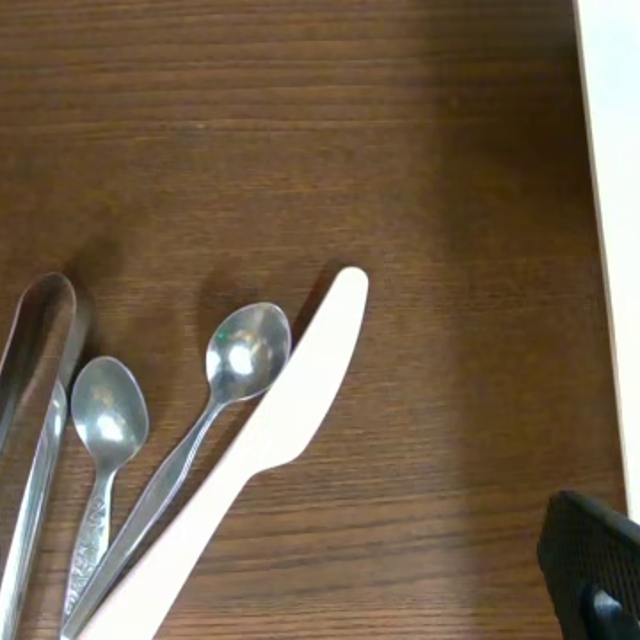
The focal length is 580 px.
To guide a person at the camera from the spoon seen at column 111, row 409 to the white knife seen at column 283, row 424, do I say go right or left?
right
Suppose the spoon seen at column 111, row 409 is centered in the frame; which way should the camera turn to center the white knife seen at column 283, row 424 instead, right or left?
right
